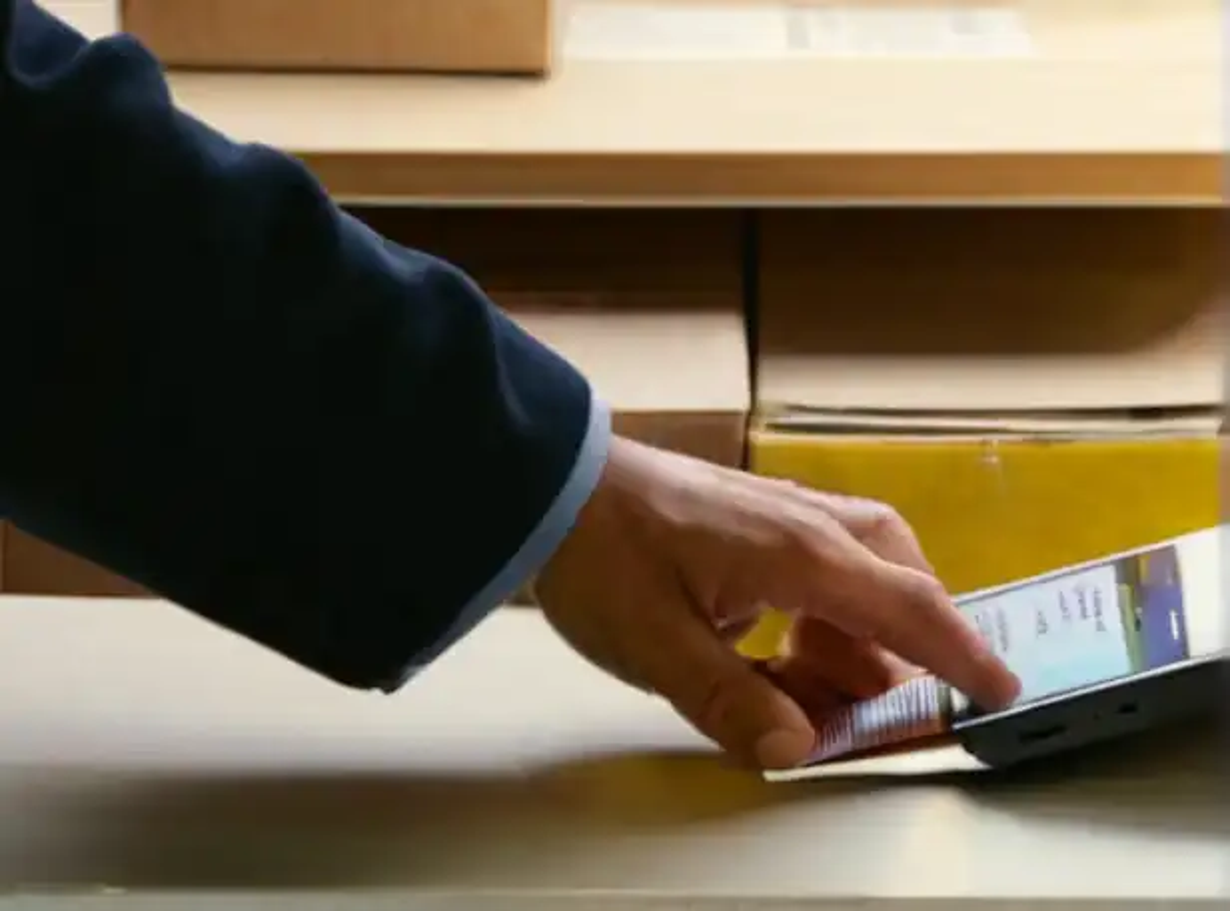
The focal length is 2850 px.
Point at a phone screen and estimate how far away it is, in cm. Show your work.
Location: (1087, 624)
Opposite edges: (953, 694), (1183, 600)
Apparent size = √((1183 - 953)² + (694 - 600)²) = 248 px
True size ≈ 9.6 cm
Depth = focal length × true size / apparent size = 2850 × 9.6 / 248 = 110.3 cm
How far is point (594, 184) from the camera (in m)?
1.455
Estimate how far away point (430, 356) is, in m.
0.963
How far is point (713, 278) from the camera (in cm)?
155.9
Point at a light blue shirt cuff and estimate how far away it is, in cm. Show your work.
Location: (536, 538)
Opposite edges: (396, 688), (610, 410)
Apparent size = √((610 - 396)² + (688 - 410)²) = 351 px
True size ≈ 12.2 cm
Depth = focal length × true size / apparent size = 2850 × 12.2 / 351 = 99.1 cm
